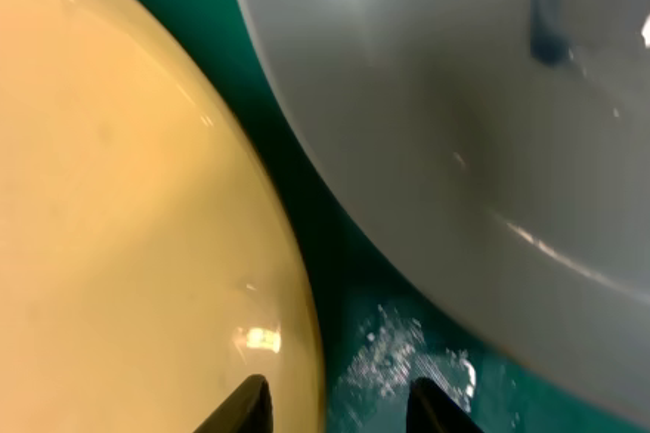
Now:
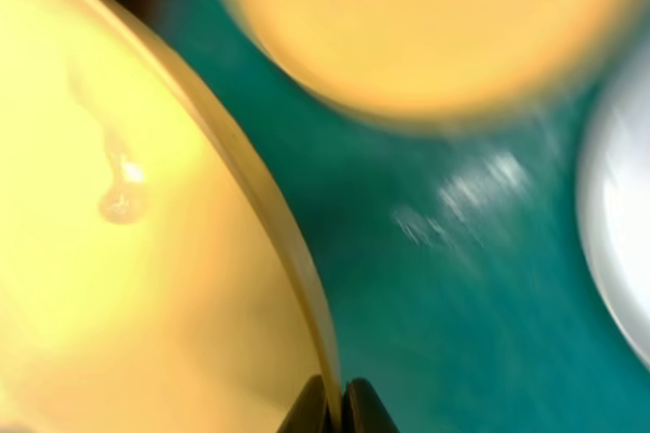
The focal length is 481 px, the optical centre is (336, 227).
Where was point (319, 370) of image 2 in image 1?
moved
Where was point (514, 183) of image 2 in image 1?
out of view
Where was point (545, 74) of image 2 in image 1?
out of view
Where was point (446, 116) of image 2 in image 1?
out of view
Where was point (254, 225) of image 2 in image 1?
moved
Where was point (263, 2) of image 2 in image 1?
out of view
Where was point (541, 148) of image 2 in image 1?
out of view
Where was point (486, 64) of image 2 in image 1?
out of view
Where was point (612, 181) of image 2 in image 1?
out of view
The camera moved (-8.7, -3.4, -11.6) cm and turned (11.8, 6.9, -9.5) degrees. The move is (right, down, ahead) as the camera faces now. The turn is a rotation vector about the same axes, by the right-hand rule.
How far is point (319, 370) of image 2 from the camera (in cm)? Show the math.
In image 1: it moved, so can't triangulate
Depth by eye ≈ 9.6 cm
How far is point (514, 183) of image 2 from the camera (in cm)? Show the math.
In image 1: out of view, so can't triangulate
Depth by eye ≈ 21.5 cm
